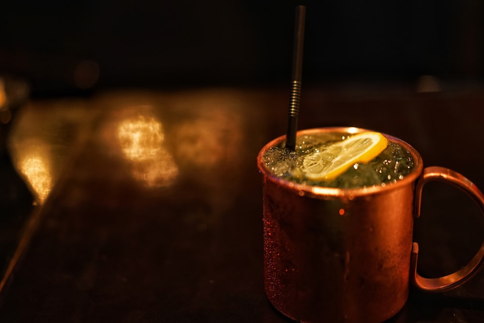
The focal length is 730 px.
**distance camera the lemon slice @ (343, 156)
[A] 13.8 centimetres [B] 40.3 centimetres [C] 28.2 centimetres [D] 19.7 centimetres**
B

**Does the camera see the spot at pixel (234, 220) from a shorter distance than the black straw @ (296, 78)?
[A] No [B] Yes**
A

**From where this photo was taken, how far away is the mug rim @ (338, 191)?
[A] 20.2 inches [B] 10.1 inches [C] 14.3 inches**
C

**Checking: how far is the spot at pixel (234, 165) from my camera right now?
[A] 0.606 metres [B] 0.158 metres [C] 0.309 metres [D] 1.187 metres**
A

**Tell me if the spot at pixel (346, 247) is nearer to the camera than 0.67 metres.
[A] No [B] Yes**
B

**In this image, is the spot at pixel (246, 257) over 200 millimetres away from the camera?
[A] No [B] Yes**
B

